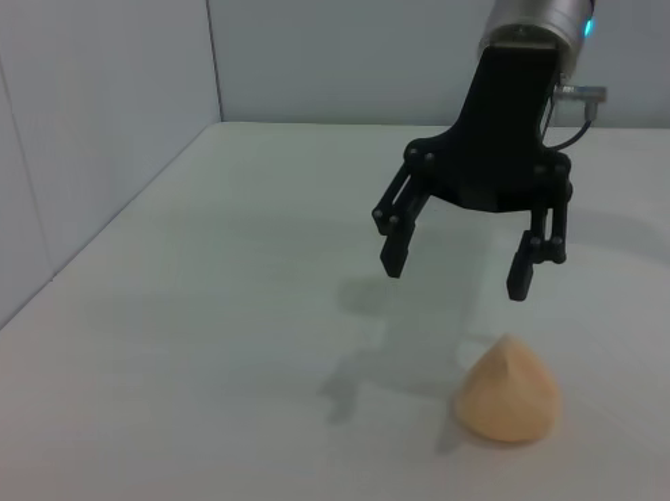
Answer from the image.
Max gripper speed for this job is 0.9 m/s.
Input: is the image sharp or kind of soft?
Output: It's kind of soft, with fine detail smeared out.
Input: Say how far the point at x=87, y=29 is from the point seen at x=507, y=398. Give it in centimetres. Answer in a sentence.
Output: I get 46.3 cm.
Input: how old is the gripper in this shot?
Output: Can't tell from a photo.
Input: Is the point at x=227, y=256 at a shallower depth than the point at x=166, y=465? (Y/N)
Output: N.
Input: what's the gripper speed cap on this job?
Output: The cap is 0.9 m/s.
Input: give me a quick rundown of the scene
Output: A black two-finger gripper on a silver robot arm hangs over a pale, mostly bare surface with its fingers apart. Below it sits a single orange-tan, roughly cone-shaped object with a rounded base. Plain pale walls enclose the left and back of the work area.
Input: Who's closer to the camera, the point seen at x=507, y=398 or the point at x=658, y=324? Answer in a sentence.
Output: That's the point seen at x=507, y=398.
